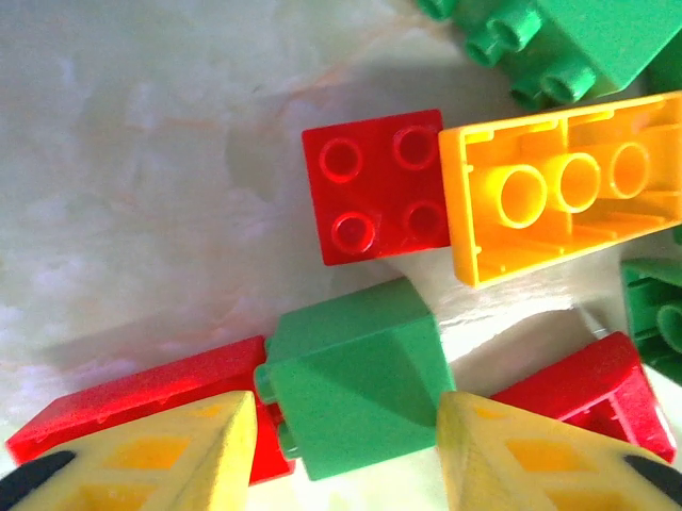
> What is the distance between the camera and the point at (333, 434)?
(a) 30.4 centimeters
(b) 9.5 centimeters
(c) 17.0 centimeters
(b)
> Camera-to-point at (380, 217) range?
(a) 9.4 centimeters
(b) 6.3 centimeters
(a)
> What distance separates the point at (2, 146) from the camera?
(a) 20.3 centimeters
(b) 10.9 centimeters
(b)
> Give me the depth of the point at (62, 211).
(a) 7.1 centimeters
(b) 11.3 centimeters
(c) 18.0 centimeters
(d) 28.6 centimeters
(b)
> How much is the distance from the point at (333, 434) to the point at (380, 217)?
(a) 5.1 centimeters
(b) 8.1 centimeters
(a)
> 20 centimeters — is the point at (234, 65) closer than that to the camera?
(a) Yes
(b) No
(a)
> Find the distance between the point at (82, 450) and the camera.
(a) 13.2 centimeters
(b) 6.4 centimeters
(b)
